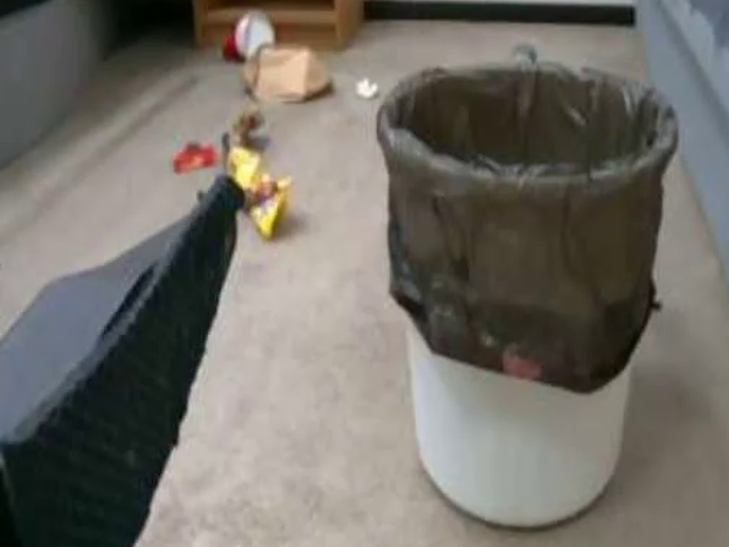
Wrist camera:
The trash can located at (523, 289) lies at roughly 19.9 inches from the camera.
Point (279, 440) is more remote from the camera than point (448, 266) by 7.6 inches.
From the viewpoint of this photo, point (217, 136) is 54.4 inches away.
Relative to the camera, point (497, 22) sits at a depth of 77.3 inches.
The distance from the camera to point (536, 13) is 75.6 inches.
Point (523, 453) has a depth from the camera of 21.9 inches.
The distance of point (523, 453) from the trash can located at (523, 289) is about 4.4 inches.
